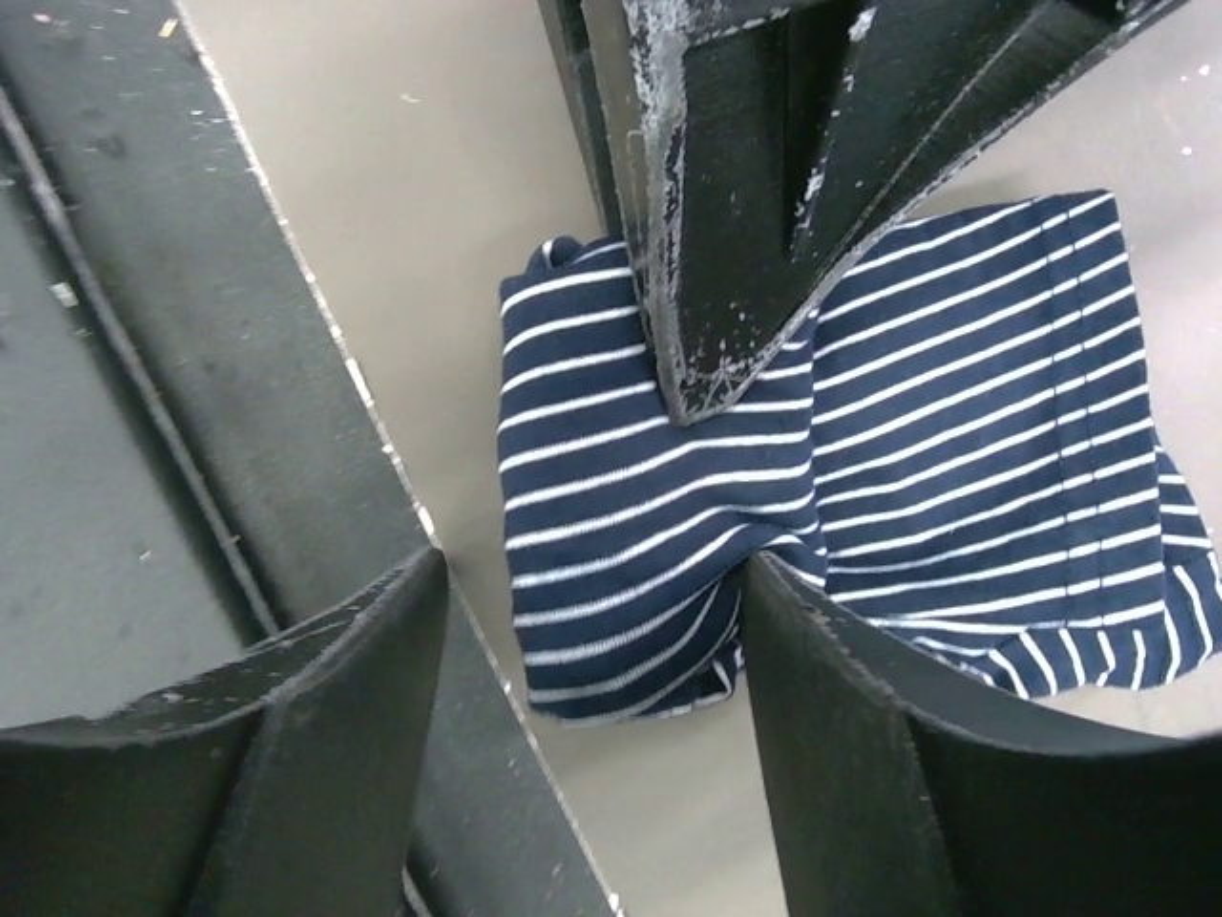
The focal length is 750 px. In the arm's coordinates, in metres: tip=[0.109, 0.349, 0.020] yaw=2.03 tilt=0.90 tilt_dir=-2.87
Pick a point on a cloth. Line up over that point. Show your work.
Cloth: pixel (948, 457)
Going straight down, the gripper lands at: (592, 566)
Error right in the image: about 0.072 m
Error up in the image: about 0.022 m
Image right, in the arm's axes = (cos(yaw), sin(yaw)) = (cos(2.03), sin(2.03)) = (-0.443, 0.896)
Image up, in the arm's axes = (-sin(yaw), cos(yaw)) = (-0.896, -0.443)
Move = error right * image right + error up * image up = 0.072 * (-0.443, 0.896) + 0.022 * (-0.896, -0.443) = (-0.052, 0.055) m
New position = tip + move = (0.109, 0.349) + (-0.052, 0.055) = (0.057, 0.404) m
Distance to move = sqrt((-0.052)^2 + 0.055^2) = 0.076 m
Lined up already (within 0.02 m)? 0.076 >= 0.02, so no
